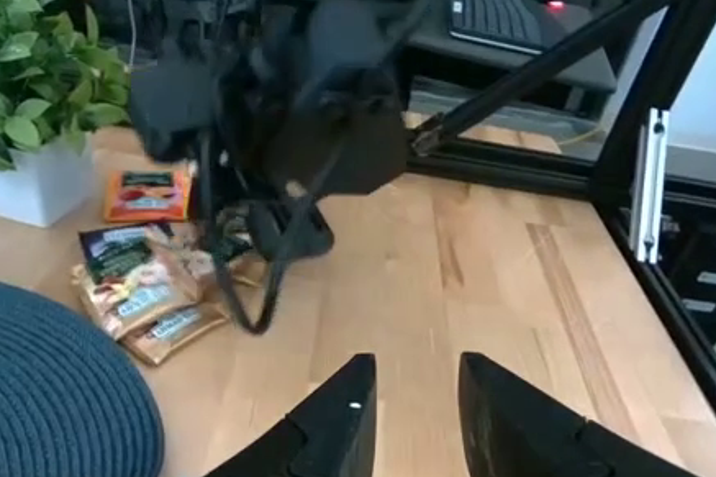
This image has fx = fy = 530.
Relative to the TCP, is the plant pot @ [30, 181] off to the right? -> nope
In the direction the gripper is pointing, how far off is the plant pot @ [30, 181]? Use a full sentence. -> Along the gripper's pointing direction, the plant pot @ [30, 181] lies ahead of the fingertips by 26.8 centimetres.
